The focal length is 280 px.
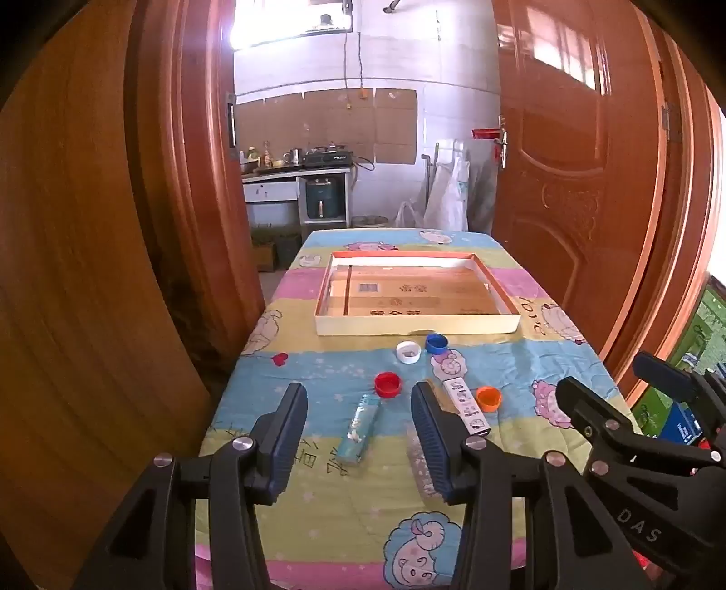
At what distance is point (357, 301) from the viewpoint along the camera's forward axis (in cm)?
44.9

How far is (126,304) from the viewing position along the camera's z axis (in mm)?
167

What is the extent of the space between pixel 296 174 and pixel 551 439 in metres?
1.818

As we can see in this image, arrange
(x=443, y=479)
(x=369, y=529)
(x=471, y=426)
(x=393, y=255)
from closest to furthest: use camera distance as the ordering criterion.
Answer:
(x=443, y=479)
(x=369, y=529)
(x=471, y=426)
(x=393, y=255)

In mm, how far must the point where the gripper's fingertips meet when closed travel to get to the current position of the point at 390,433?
155

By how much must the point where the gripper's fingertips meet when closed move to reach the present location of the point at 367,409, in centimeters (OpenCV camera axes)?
(0.8, 6.0, 14.6)

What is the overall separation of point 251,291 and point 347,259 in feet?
0.742

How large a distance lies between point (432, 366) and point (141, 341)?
0.315 m

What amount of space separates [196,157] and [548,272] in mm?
984

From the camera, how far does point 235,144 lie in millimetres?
306

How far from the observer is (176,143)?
0.199 metres

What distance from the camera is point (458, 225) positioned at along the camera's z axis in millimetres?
1524

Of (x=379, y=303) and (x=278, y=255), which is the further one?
(x=278, y=255)

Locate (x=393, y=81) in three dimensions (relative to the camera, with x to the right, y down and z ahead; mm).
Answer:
(256, -1851, 1593)

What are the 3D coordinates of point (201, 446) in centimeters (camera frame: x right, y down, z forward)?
(-18.2, 14.8, 25.6)

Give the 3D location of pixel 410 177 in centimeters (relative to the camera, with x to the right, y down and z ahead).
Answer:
(40.7, -113.1, 202.6)

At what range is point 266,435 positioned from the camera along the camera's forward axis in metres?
0.082

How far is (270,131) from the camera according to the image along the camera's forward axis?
183.5 centimetres

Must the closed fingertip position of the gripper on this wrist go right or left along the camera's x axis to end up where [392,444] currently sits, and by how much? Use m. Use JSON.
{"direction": "right", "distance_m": 0.031}

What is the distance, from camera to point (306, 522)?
7.20 inches

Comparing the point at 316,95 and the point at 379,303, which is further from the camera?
the point at 316,95

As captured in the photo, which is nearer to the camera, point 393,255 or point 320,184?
point 393,255

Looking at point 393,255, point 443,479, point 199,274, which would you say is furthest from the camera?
point 393,255

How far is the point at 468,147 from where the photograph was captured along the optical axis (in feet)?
6.032

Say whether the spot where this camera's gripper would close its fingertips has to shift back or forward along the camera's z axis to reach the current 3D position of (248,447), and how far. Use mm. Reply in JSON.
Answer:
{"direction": "back", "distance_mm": 57}

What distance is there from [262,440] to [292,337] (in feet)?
1.010

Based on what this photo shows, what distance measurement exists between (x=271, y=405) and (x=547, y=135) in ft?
3.498
